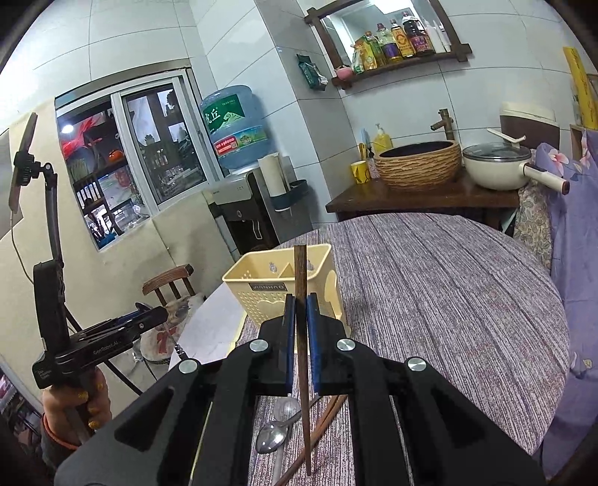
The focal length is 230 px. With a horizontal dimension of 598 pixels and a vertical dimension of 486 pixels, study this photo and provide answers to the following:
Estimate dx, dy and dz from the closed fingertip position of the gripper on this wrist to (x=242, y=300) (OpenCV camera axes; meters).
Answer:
(-0.079, 0.043, 0.173)

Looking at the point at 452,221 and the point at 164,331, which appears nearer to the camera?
the point at 452,221

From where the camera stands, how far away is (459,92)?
69.4 cm

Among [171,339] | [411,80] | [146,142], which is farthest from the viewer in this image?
[146,142]

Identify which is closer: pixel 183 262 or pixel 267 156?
pixel 267 156

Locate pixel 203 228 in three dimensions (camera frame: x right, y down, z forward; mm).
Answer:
(-476, -65, 1076)

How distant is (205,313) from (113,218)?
81.3cm

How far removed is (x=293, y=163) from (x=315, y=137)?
0.547 ft

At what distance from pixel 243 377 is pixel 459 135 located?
1.21 m

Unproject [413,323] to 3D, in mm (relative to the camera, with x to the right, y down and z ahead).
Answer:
(170, 122, 297)

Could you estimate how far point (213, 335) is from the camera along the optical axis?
424 mm

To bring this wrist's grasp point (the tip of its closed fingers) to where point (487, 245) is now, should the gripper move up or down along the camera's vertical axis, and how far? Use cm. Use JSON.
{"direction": "up", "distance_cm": 2.8}

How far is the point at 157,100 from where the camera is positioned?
0.87 meters

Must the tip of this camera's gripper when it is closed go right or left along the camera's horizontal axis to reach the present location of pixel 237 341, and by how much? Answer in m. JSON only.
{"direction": "left", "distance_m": 0.117}

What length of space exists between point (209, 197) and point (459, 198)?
1.09 metres

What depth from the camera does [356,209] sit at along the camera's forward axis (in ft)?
2.92

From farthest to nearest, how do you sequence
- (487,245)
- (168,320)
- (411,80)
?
(411,80) → (168,320) → (487,245)

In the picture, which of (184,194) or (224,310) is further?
(184,194)

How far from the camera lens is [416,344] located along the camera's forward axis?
0.863 feet

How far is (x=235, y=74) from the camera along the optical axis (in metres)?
0.93

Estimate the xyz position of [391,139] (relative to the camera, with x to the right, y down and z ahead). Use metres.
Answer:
(0.481, -0.533, 1.047)

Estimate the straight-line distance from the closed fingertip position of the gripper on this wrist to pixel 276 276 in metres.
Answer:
0.22

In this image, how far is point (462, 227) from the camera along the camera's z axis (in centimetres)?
45.4

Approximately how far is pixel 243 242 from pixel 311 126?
2.166ft

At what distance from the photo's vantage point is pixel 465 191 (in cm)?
61.1

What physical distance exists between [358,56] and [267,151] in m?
0.67

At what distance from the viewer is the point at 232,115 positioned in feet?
2.75
